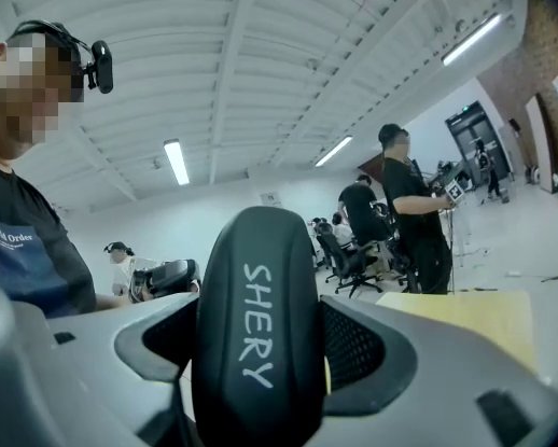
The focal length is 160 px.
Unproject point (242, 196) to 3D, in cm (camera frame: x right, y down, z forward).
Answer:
(-79.6, -60.2, 351.6)

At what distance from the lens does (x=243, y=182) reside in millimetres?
3595

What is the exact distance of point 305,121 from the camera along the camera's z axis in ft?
7.871

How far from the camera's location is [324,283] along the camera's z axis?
2.862 m

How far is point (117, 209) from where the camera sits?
2.390m

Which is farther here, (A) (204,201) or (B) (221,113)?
(A) (204,201)

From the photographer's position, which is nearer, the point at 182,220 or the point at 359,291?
the point at 359,291

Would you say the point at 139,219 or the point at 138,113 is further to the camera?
the point at 139,219

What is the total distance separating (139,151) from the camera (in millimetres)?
1689

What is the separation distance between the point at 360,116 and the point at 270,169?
2.310 m

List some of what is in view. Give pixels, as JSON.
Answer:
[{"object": "table", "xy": [478, 319]}]

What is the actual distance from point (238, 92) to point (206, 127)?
68.5 centimetres

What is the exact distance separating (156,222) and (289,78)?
3297 mm

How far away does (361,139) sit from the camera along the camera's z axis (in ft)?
11.648

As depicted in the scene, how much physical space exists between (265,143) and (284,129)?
1.432 ft

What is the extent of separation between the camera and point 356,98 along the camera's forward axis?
7.294 feet

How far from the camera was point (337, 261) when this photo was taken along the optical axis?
80.33 inches

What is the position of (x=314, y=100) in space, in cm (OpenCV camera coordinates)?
(56.4, -180.9, 207.3)
